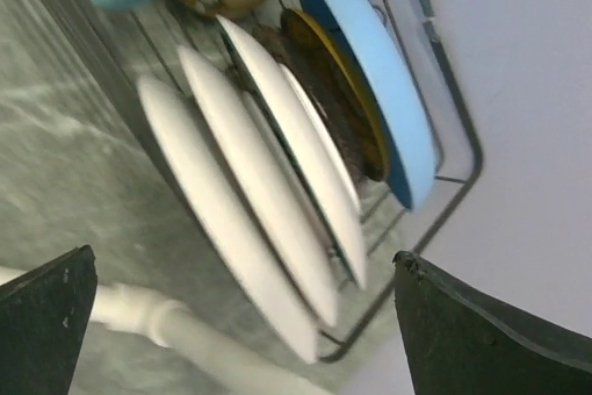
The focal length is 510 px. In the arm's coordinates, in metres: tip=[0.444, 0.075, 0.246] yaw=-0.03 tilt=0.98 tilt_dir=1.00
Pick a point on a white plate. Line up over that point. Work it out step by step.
White plate: at (257, 170)
Where the gripper would land: (41, 206)
Offset right in the image ≈ 0.064 m
Offset up in the image ≈ 0.025 m
Image right, in the arm's axes = (cos(yaw), sin(yaw)) = (cos(-0.03), sin(-0.03)) = (1.000, -0.030)
Image up, in the arm's axes = (-sin(yaw), cos(yaw)) = (0.030, 1.000)
Move = offset right × image right + offset up × image up = 0.064 × (1.000, -0.030) + 0.025 × (0.030, 1.000) = (0.065, 0.023) m
Target = tip + move = (0.444, 0.075) + (0.065, 0.023) = (0.509, 0.098) m
Distance to move = √(0.065² + 0.023²) = 0.069 m
Lined up already (within 0.02 m)? 0.069 ≥ 0.02, so no
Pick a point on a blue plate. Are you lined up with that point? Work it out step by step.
Blue plate: at (336, 4)
Where the gripper would land: (41, 206)
Offset right in the image ≈ 0.129 m
Offset up in the image ≈ 0.120 m
Image right, in the arm's axes = (cos(yaw), sin(yaw)) = (cos(-0.03), sin(-0.03)) = (1.000, -0.030)
Image up, in the arm's axes = (-sin(yaw), cos(yaw)) = (0.030, 1.000)
Move = offset right × image right + offset up × image up = 0.129 × (1.000, -0.030) + 0.120 × (0.030, 1.000) = (0.133, 0.116) m
Target = tip + move = (0.444, 0.075) + (0.133, 0.116) = (0.577, 0.191) m
Distance to move = √(0.133² + 0.116²) = 0.176 m
Lined up (within 0.02 m)? 0.176 ≥ 0.02, so no
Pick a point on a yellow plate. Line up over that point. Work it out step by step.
Yellow plate: at (332, 63)
Where the gripper would land: (41, 206)
Offset right in the image ≈ 0.150 m
Offset up in the image ≈ 0.093 m
Image right, in the arm's axes = (cos(yaw), sin(yaw)) = (cos(-0.03), sin(-0.03)) = (1.000, -0.030)
Image up, in the arm's axes = (-sin(yaw), cos(yaw)) = (0.030, 1.000)
Move = offset right × image right + offset up × image up = 0.150 × (1.000, -0.030) + 0.093 × (0.030, 1.000) = (0.153, 0.088) m
Target = tip + move = (0.444, 0.075) + (0.153, 0.088) = (0.597, 0.163) m
Distance to move = √(0.153² + 0.088²) = 0.177 m
Lined up already (within 0.02 m)? 0.177 ≥ 0.02, so no
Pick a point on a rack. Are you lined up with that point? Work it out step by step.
Rack: at (158, 27)
Where the gripper would land: (41, 206)
Offset right in the image ≈ 0.086 m
Offset up in the image ≈ 0.130 m
Image right, in the arm's axes = (cos(yaw), sin(yaw)) = (cos(-0.03), sin(-0.03)) = (1.000, -0.030)
Image up, in the arm's axes = (-sin(yaw), cos(yaw)) = (0.030, 1.000)
Move = offset right × image right + offset up × image up = 0.086 × (1.000, -0.030) + 0.130 × (0.030, 1.000) = (0.090, 0.127) m
Target = tip + move = (0.444, 0.075) + (0.090, 0.127) = (0.534, 0.202) m
Distance to move = √(0.090² + 0.127²) = 0.156 m
Lined up (within 0.02 m)? 0.156 ≥ 0.02, so no
